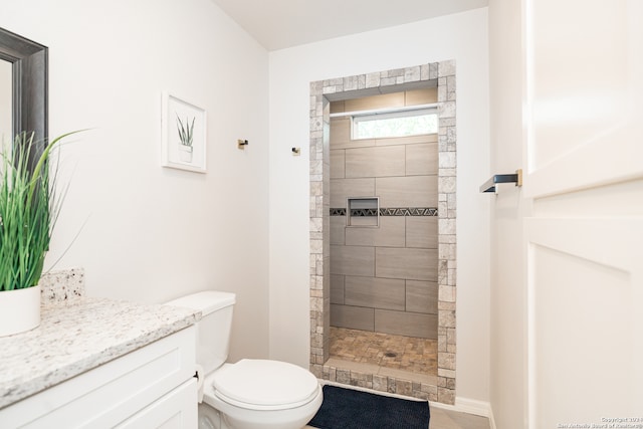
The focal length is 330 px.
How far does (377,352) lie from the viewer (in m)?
2.89

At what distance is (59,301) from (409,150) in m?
2.92

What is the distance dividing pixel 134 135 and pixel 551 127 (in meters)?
1.62

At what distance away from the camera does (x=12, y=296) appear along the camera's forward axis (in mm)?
885

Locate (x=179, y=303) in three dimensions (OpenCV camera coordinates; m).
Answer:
(-0.72, 0.45, 1.67)

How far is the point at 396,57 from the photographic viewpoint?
2.32 meters

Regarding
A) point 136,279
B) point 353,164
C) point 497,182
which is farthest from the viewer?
point 353,164

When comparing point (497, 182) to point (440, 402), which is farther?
point (440, 402)

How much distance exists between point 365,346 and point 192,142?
2295 millimetres

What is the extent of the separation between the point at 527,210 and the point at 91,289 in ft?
5.32

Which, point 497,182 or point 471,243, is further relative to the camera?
point 471,243

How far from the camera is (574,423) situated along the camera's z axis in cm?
53

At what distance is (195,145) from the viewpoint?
6.15 ft

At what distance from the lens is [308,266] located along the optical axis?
2561mm

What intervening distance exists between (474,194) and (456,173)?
0.58 ft

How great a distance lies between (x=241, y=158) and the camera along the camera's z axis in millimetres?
2322

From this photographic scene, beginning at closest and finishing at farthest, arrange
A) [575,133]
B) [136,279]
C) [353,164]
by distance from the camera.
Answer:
[575,133]
[136,279]
[353,164]

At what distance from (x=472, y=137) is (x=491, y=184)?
3.08ft

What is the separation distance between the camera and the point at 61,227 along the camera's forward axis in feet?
4.10

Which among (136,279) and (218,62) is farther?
(218,62)

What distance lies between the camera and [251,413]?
4.66 ft

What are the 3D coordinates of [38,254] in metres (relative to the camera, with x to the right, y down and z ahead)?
(-0.83, 0.12, 0.97)

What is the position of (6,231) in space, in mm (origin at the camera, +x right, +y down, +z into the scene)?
(-850, 46, 894)
